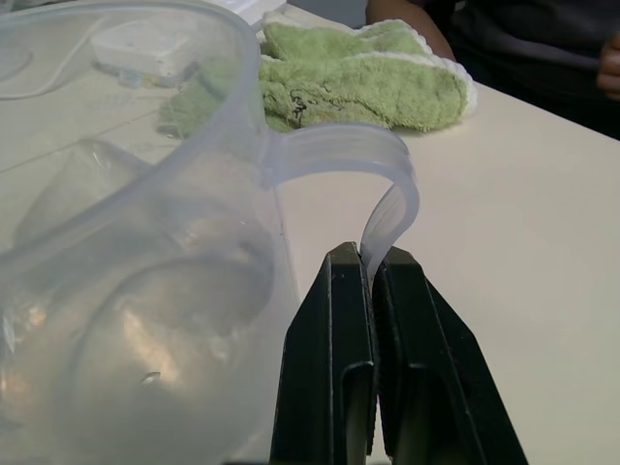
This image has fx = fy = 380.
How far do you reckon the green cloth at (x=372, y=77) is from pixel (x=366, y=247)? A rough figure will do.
I'd say 196 millimetres.
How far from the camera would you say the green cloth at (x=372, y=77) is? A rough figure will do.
245 millimetres or so.
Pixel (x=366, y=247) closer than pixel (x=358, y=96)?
Yes.
